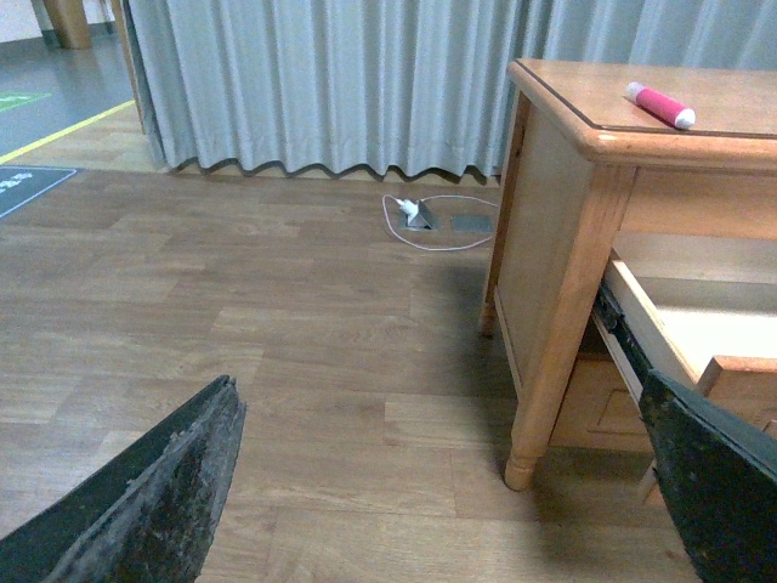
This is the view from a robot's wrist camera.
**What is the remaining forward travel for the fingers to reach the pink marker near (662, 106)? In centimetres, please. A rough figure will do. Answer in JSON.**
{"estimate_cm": 36}

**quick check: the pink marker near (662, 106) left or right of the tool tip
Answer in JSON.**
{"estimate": "right"}

